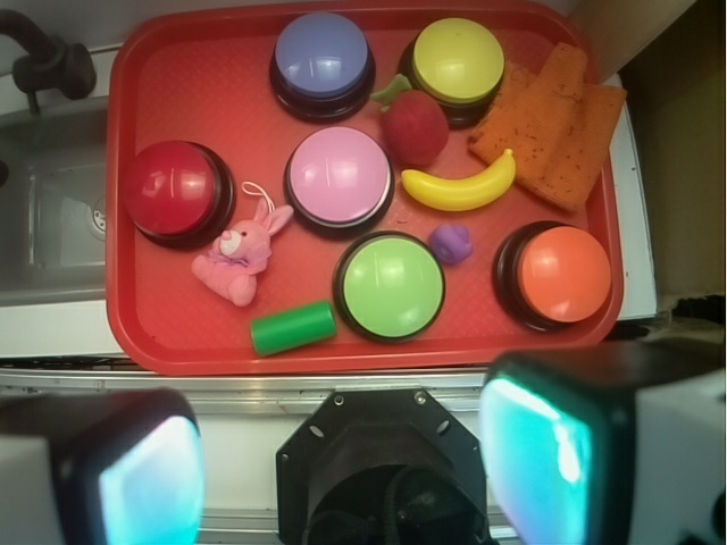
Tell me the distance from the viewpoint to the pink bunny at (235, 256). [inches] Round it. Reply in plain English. Looks like 11 in.
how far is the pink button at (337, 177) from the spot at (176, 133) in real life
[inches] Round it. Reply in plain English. They're about 6 in apart.
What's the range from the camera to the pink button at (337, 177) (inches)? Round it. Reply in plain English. I'd say 11 in.
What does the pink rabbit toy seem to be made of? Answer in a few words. Soft plush fabric
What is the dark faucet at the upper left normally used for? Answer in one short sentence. It is used to run water into the sink.
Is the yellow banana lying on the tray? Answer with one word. Yes
